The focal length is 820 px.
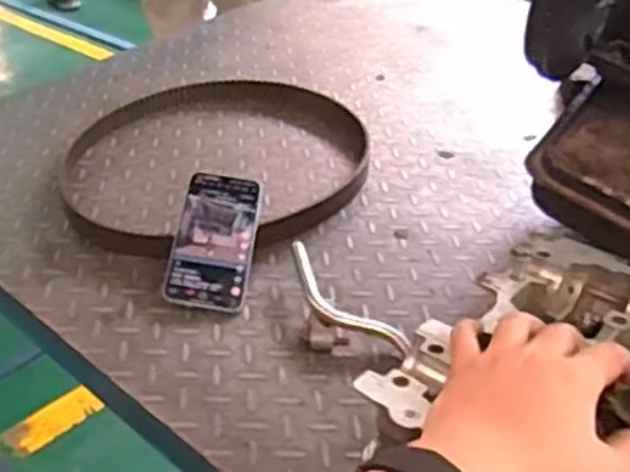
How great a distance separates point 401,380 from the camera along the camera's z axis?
0.52m

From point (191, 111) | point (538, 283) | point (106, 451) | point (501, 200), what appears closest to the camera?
point (538, 283)

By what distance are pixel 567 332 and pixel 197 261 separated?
0.37 metres

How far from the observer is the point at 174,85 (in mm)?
1116

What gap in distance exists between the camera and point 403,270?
2.679 feet

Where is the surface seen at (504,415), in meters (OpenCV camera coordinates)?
(0.097, 0.092, 0.451)

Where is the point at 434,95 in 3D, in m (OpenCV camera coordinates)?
(0.158, -0.189, 1.107)

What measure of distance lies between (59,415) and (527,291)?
3.650 feet

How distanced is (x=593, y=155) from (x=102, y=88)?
24.80 inches

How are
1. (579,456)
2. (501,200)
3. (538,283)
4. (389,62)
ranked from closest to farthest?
(579,456)
(538,283)
(501,200)
(389,62)

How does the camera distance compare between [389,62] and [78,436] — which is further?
[78,436]

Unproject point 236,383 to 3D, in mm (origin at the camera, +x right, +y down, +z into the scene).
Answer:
(-66, 122, 687)

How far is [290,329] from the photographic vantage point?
743 mm

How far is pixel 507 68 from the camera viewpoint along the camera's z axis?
1.16 metres

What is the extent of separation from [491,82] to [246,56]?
35.1 cm

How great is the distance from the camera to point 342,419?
66.1cm

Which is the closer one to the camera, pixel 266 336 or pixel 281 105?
pixel 266 336

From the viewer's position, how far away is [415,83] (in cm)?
113.6

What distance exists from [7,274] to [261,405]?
11.50 inches

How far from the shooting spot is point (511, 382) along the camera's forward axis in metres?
0.47

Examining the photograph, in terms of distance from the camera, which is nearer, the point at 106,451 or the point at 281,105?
the point at 281,105

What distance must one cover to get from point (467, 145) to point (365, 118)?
0.444ft

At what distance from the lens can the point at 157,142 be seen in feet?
3.24
